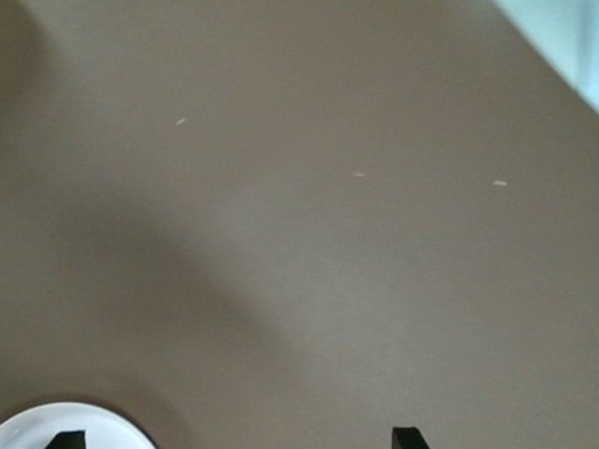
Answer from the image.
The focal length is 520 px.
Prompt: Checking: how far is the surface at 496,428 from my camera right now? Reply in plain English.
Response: 44.8cm.

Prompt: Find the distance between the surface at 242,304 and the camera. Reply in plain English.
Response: The camera is 44.7cm from the surface at 242,304.

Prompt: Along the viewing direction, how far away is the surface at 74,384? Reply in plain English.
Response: It's roughly 43.0cm from the lens.

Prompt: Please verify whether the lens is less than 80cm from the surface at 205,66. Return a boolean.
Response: True

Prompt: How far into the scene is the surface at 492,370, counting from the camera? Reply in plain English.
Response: The depth is 45.4cm.

